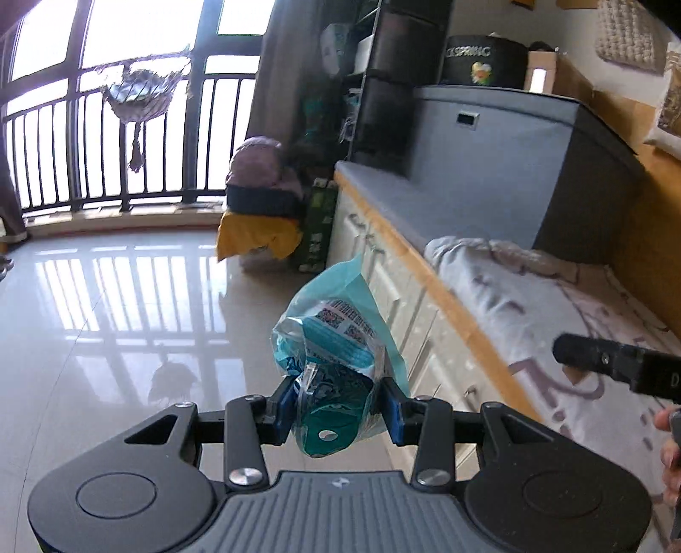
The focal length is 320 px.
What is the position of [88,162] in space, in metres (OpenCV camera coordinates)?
(-1.514, -0.891, 1.300)

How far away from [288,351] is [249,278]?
4.173 ft

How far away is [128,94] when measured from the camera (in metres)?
0.741

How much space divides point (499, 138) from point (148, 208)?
182.5 cm

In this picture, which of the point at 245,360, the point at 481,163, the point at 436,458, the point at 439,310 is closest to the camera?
the point at 436,458

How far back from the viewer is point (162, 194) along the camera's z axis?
1.590 metres

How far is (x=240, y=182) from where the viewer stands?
113.0 cm

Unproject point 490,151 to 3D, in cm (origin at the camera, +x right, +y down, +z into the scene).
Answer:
(35.8, -38.0, 62.6)

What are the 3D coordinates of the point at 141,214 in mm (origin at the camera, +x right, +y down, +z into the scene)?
(-1166, -564, 1535)

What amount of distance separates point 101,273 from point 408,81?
1.549m

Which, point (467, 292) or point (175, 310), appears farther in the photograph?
point (175, 310)

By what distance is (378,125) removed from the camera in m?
1.025

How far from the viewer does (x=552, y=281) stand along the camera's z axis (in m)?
0.505

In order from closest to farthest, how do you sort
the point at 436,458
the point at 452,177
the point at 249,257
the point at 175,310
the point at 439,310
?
the point at 436,458, the point at 439,310, the point at 452,177, the point at 175,310, the point at 249,257

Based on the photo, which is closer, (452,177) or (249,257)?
(452,177)

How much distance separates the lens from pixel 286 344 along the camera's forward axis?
0.139m

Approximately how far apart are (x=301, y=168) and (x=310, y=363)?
1506mm

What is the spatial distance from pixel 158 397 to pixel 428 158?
1093 millimetres

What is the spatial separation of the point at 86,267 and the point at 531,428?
175.1cm

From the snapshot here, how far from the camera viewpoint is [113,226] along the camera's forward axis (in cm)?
151.1

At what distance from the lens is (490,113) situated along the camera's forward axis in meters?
0.598

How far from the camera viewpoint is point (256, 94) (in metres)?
1.285
